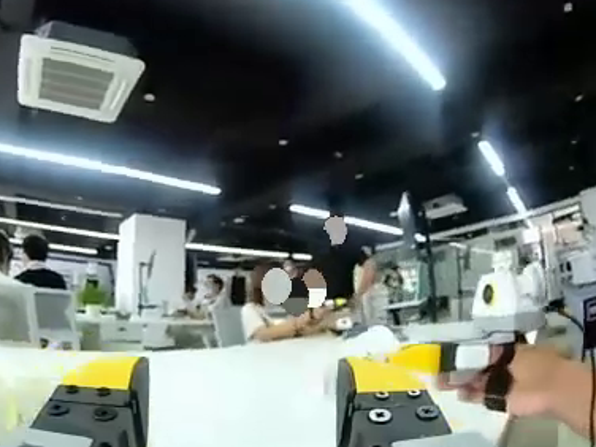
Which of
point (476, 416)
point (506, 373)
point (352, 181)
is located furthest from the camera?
point (352, 181)

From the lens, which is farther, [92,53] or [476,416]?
[92,53]

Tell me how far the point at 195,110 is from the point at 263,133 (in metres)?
0.766

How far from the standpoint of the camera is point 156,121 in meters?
2.917

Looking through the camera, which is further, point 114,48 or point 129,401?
point 114,48

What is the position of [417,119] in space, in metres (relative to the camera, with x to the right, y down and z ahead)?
(1.264, -1.044, 3.204)

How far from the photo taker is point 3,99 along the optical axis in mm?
2139

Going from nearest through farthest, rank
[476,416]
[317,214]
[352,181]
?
1. [476,416]
2. [352,181]
3. [317,214]

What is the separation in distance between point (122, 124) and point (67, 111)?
74.1 cm

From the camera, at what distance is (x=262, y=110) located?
2959 millimetres

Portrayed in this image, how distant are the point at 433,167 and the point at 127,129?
3741mm

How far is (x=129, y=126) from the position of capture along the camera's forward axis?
2.932 m

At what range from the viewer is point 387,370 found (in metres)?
0.104

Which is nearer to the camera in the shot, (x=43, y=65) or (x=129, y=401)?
(x=129, y=401)

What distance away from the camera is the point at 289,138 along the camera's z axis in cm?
344.1

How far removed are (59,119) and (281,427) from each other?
347.6 centimetres

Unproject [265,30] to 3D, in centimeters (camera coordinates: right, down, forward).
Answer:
(-19.1, -135.3, 208.0)

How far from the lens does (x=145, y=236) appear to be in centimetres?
499.7

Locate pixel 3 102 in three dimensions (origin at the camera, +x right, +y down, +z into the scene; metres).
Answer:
(-2.851, -1.191, 2.186)

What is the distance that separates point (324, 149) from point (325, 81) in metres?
1.097

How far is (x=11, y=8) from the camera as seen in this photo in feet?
4.403

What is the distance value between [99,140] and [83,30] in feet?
5.438

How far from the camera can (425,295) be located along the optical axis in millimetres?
1966
